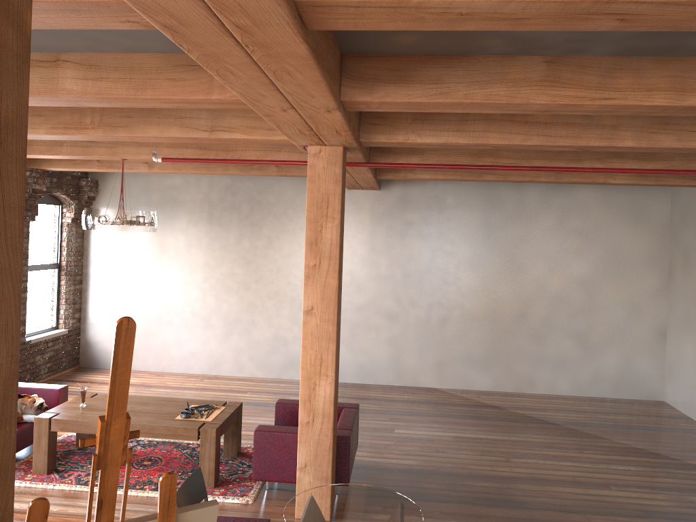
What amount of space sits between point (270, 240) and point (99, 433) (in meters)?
8.29

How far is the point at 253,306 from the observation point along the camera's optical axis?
9.75m

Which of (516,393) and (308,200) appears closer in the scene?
(308,200)

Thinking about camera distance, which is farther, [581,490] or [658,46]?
[581,490]

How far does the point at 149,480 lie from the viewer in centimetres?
557

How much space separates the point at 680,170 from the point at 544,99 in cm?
291

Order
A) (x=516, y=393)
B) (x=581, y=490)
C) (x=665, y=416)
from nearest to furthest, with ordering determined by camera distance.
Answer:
(x=581, y=490) < (x=665, y=416) < (x=516, y=393)

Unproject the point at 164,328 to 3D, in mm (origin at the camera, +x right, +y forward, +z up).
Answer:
(-3021, 9892, -1568)

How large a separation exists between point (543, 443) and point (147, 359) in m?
6.30

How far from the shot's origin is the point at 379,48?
333 centimetres

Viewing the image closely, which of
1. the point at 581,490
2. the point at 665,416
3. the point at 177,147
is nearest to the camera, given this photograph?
the point at 581,490

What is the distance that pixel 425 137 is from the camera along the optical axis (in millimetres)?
4869

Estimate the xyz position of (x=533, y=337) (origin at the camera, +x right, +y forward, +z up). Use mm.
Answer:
(2883, 9338, -1617)

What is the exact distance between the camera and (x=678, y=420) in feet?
26.8

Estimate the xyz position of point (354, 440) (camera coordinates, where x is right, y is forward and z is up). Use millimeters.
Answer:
(62, 5736, -1971)

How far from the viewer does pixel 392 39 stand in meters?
3.17

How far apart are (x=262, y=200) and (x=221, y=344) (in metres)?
2.45

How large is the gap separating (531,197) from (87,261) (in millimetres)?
7298

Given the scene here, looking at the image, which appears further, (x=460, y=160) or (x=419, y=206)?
(x=419, y=206)

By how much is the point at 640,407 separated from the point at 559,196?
3.29 meters

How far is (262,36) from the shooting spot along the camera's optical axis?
224cm

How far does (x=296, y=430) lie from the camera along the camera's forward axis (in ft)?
17.6

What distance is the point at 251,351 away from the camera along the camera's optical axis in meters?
9.75
